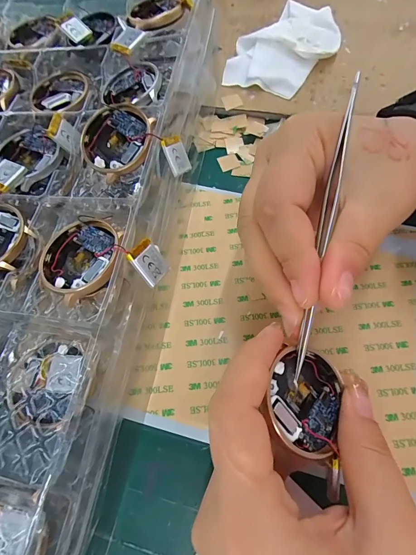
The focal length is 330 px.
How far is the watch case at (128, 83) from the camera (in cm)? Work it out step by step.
Endpoints: (104, 87), (161, 86)
Physical size ≈ 3.9 cm
Apparent size = √((161 − 104)² + (87 − 86)²) = 57 px
Depth = focal length × physical size / apparent size = 330 × 3.9 / 57 = 22.6 cm
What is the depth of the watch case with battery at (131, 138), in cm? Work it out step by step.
Endpoints: (80, 149), (186, 152)
Physical size ≈ 6.5 cm
Apparent size = √((186 − 80)² + (152 − 149)²) = 106 px
Depth = focal length × physical size / apparent size = 330 × 6.5 / 106 = 20.2 cm
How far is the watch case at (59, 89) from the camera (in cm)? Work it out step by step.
Endpoints: (32, 92), (88, 92)
Physical size ≈ 4.1 cm
Apparent size = 88 − 32 = 56 px
Depth = focal length × physical size / apparent size = 330 × 4.1 / 56 = 24.2 cm
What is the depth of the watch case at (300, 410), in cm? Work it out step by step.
Endpoints: (309, 351), (309, 459)
Physical size ≈ 4.7 cm
Apparent size = 459 − 351 = 108 px
Depth = focal length × physical size / apparent size = 330 × 4.7 / 108 = 14.4 cm
